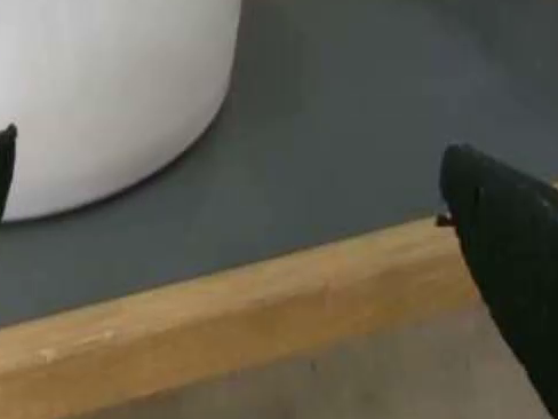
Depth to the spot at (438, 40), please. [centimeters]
about 31.4 cm

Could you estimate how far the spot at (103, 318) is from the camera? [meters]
about 0.172 m

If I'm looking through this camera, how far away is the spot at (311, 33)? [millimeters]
about 314 mm

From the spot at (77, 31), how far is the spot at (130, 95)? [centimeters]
about 2.9 cm

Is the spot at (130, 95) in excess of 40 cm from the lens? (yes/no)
no

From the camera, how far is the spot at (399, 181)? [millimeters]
about 228 mm

